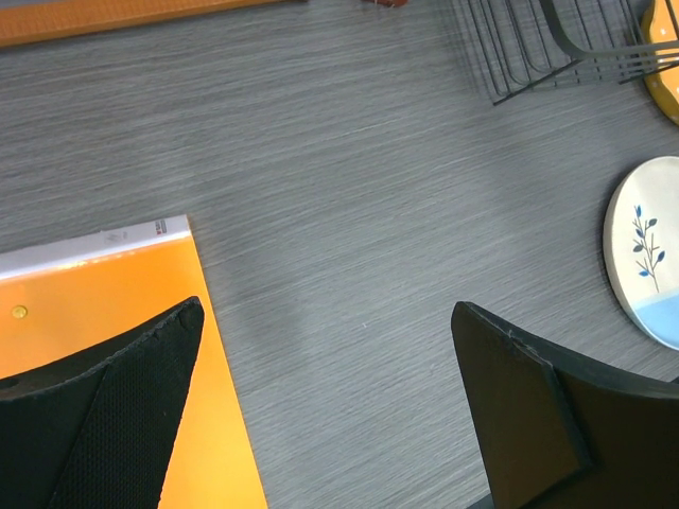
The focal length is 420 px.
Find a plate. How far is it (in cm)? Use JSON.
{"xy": [642, 216], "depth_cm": 43.1}
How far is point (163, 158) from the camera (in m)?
0.308
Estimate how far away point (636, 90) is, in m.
0.462
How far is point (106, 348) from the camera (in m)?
0.097
